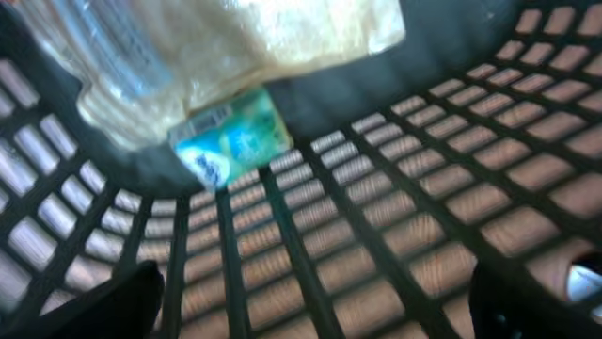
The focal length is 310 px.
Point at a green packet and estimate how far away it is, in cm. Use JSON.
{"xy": [229, 140], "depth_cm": 21.1}
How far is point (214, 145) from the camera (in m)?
0.21
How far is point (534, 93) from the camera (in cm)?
21.5
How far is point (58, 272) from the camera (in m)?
0.15
